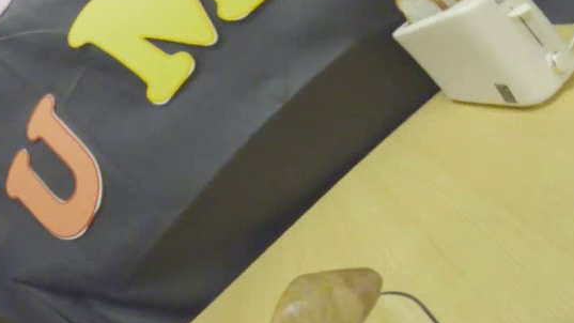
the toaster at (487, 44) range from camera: 309 mm
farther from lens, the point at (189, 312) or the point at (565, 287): The point at (189, 312)
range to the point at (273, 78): 572 mm
